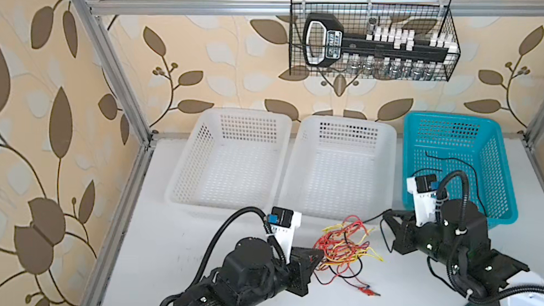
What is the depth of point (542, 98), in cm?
115.6
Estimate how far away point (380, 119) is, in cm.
121.3
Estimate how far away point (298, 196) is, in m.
1.071
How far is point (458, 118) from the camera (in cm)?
112.9
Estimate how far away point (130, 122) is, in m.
1.195
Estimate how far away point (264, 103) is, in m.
1.171
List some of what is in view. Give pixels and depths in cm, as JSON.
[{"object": "black socket tool set", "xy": [326, 42], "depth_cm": 85.5}]
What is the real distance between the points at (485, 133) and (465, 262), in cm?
60.8
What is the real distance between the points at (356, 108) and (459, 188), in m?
0.364
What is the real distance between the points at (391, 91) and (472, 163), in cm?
30.9
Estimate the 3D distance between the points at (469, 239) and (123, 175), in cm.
95.9
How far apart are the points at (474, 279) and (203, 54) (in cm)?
82.8
